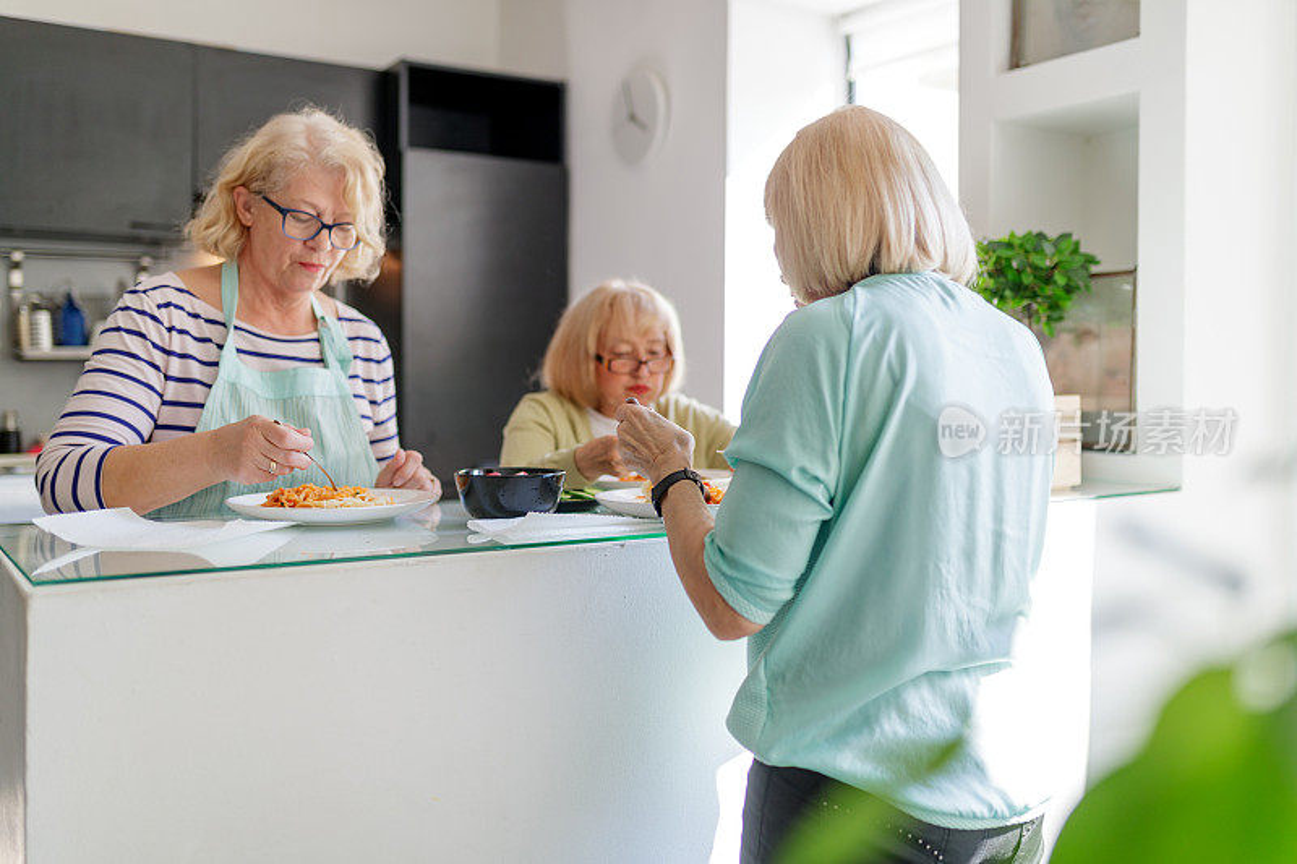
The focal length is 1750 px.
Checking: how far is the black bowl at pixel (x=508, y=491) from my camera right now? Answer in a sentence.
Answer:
In camera coordinates, the black bowl at pixel (x=508, y=491) has a depth of 2.34 metres.
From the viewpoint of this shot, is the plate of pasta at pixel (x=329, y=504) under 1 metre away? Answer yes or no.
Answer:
No.
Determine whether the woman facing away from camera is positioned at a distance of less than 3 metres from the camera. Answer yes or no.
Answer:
Yes.
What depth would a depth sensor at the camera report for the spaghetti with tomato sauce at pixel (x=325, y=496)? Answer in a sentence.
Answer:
From where the picture was taken, the spaghetti with tomato sauce at pixel (x=325, y=496) is about 2.37 metres away.
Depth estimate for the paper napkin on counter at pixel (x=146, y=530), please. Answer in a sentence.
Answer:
The z-distance from the camera to the paper napkin on counter at pixel (x=146, y=530) is 2.21 metres.
